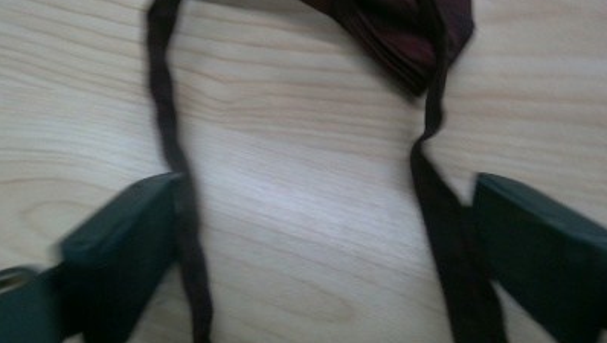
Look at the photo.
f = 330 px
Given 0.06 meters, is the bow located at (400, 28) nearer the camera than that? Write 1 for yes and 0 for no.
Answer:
0
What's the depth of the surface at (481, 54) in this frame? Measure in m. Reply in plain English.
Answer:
Along the camera's viewing axis, the surface at (481, 54) is 0.130 meters out.
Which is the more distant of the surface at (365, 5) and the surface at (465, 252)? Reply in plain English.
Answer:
For the surface at (365, 5) versus the surface at (465, 252), the deeper object is the surface at (365, 5).
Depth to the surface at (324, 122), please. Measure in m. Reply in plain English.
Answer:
Relative to the camera, the surface at (324, 122) sits at a depth of 0.117 meters.
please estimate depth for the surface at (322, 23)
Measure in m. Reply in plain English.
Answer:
In this image, the depth of the surface at (322, 23) is roughly 0.135 meters.
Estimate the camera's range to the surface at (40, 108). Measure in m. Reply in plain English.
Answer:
The distance between the lens and the surface at (40, 108) is 0.117 meters.
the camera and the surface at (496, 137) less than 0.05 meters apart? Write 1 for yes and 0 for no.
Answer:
0
